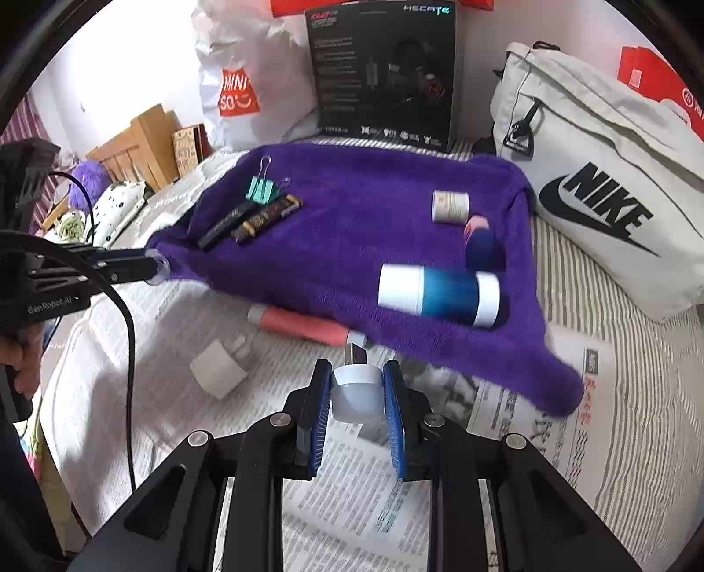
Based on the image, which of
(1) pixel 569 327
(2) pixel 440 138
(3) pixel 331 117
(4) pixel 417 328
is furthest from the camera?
(3) pixel 331 117

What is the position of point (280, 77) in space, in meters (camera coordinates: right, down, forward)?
(-0.114, -0.326, 0.288)

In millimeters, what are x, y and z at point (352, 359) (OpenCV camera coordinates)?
(-3, 28, 126)

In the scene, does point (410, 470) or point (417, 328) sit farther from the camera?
point (417, 328)

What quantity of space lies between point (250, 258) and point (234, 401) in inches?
5.06

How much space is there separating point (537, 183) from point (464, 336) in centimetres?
20.6

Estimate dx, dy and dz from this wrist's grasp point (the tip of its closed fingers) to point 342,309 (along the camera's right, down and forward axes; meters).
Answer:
(-0.010, -0.030, 0.035)

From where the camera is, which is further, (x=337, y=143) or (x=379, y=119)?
(x=337, y=143)

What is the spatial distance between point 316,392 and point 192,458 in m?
0.049

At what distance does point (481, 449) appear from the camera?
0.218 feet

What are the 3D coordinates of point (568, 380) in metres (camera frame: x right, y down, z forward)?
(0.125, 0.048, 0.120)

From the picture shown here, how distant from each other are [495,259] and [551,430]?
14.3 centimetres

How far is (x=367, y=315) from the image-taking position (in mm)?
158

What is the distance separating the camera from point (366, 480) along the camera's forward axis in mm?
130

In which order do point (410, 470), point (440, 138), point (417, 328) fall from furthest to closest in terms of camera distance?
point (440, 138), point (417, 328), point (410, 470)

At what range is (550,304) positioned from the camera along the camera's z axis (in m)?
0.186

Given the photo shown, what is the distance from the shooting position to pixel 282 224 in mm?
257

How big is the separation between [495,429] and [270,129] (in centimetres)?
47.9

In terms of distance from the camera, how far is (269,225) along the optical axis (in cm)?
25.4

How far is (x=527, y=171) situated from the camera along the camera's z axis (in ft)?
0.724

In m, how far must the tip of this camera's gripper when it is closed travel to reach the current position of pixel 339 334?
0.050

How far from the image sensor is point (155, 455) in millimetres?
131

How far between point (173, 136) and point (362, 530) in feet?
3.404

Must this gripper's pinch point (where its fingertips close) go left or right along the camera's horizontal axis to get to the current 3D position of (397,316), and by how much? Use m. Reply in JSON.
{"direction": "right", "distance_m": 0.021}

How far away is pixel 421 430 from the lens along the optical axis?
74 mm

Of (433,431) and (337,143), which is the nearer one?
(433,431)

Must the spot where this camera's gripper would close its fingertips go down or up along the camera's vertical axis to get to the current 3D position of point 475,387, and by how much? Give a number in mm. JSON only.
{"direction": "down", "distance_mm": 20}
